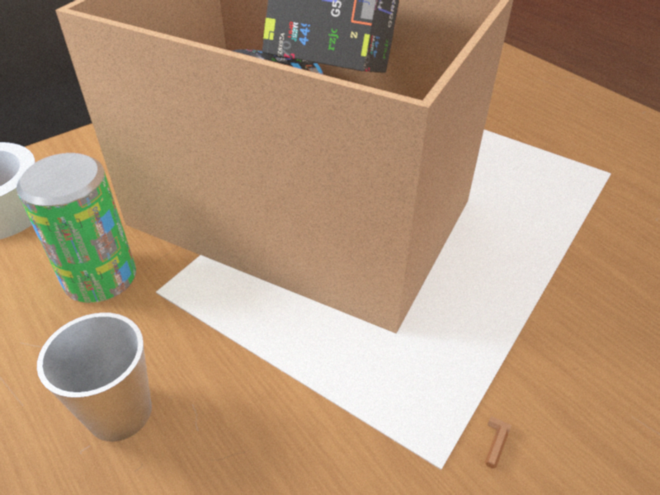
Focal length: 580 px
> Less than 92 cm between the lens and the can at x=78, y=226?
Yes
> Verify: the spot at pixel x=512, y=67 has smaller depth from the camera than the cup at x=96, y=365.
No
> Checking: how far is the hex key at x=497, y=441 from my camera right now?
42.2 cm
